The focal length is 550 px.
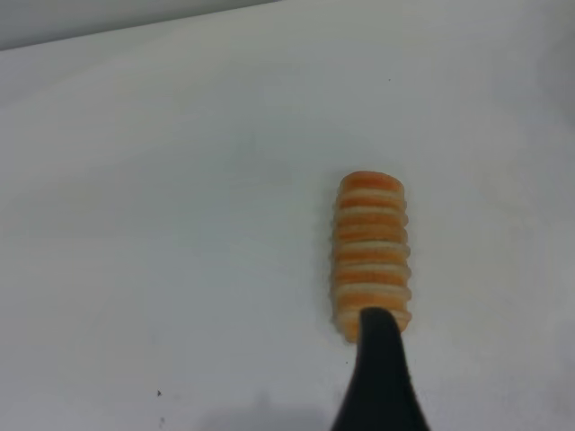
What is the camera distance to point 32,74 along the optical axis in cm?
56.4

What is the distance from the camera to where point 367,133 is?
1.768 ft

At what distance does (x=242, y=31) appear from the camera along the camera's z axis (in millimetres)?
582

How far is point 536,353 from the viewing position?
0.46m

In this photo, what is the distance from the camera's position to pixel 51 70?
1.855 feet

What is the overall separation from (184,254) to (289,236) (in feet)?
0.32

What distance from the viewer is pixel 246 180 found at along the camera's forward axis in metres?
0.52

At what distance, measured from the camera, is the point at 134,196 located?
1.691ft

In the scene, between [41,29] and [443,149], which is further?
[41,29]

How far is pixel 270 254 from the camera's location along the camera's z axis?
1.625ft

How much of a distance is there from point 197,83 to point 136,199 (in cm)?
13.8

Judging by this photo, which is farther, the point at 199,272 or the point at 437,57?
the point at 437,57

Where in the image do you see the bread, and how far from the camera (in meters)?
(371, 255), 0.452 meters

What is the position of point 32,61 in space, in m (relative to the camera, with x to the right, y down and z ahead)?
(-0.267, -0.165, 0.569)

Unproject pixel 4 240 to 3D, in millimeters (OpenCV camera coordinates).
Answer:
(-260, 16, 500)

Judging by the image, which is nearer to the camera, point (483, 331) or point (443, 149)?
point (483, 331)

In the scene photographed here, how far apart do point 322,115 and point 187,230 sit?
0.573 ft

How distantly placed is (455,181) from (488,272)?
0.09 m
